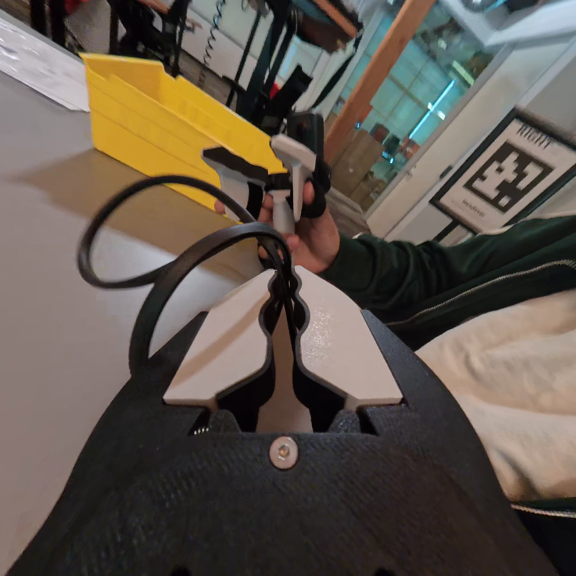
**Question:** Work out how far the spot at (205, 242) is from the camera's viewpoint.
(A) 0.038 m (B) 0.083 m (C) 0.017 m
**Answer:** B

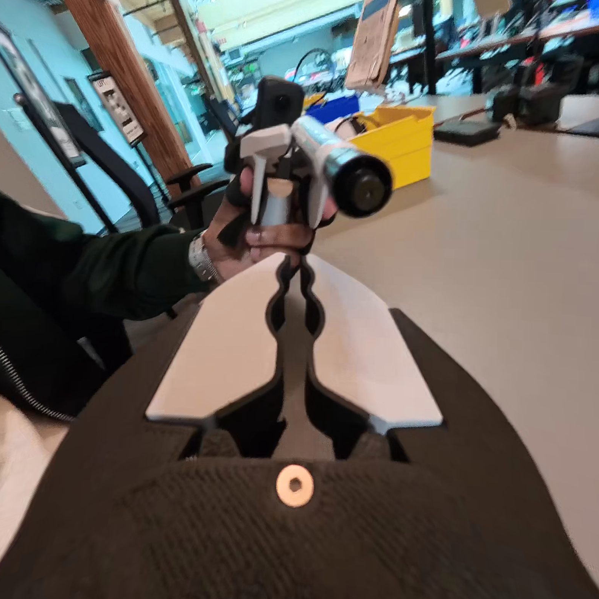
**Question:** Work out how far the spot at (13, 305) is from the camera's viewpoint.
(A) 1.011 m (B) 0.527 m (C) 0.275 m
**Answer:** C

